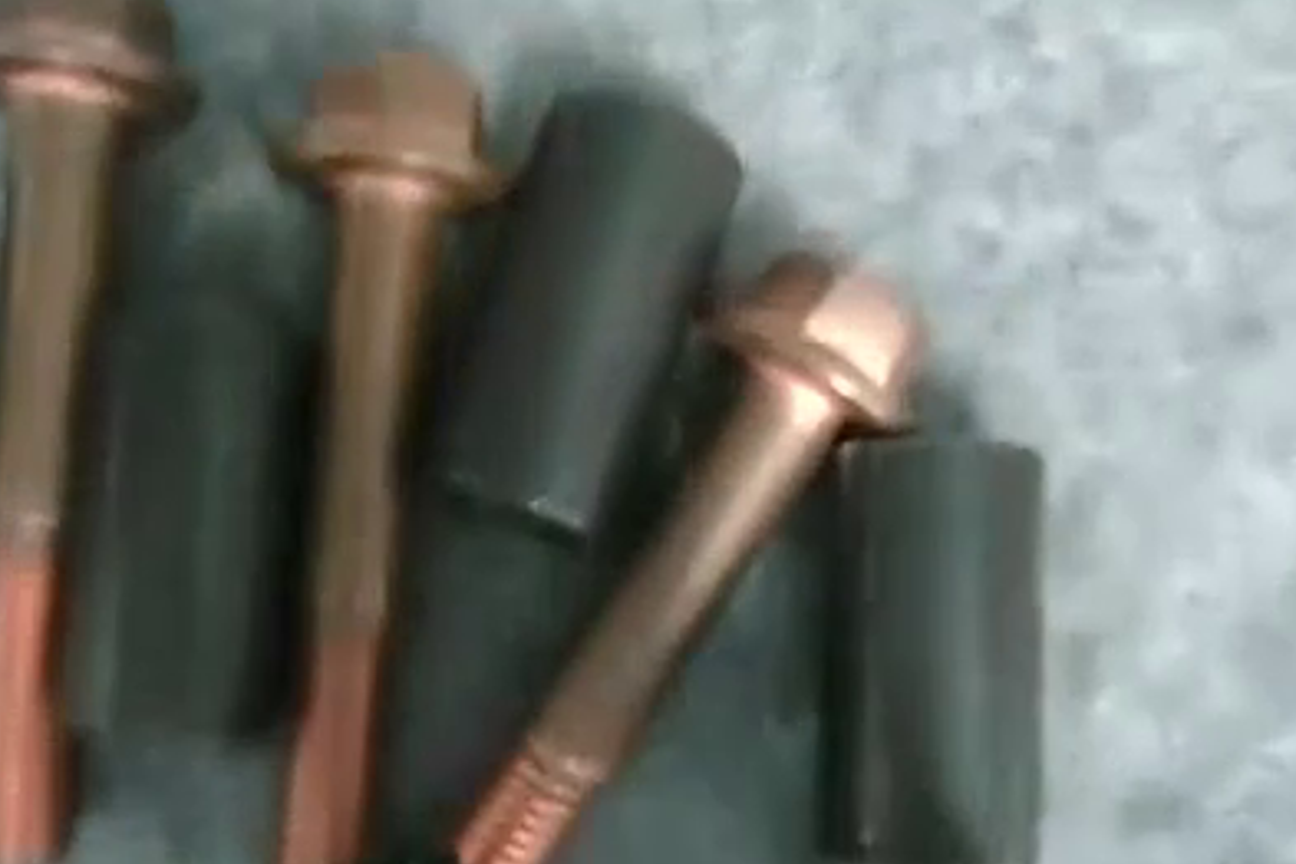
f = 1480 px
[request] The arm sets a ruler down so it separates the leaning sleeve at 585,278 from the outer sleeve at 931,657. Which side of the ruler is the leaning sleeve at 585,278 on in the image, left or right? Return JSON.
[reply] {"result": "left"}
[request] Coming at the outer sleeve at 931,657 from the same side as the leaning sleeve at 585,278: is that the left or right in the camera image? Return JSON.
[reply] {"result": "left"}
